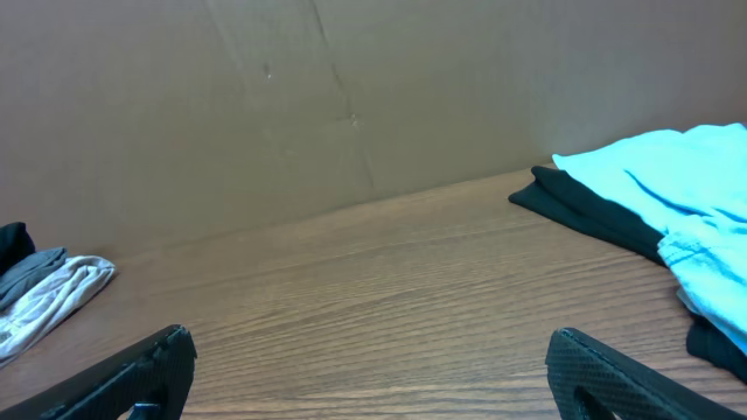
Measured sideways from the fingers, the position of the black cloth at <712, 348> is 231 millimeters to the right.
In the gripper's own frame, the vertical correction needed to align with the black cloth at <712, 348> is 121 millimeters down.
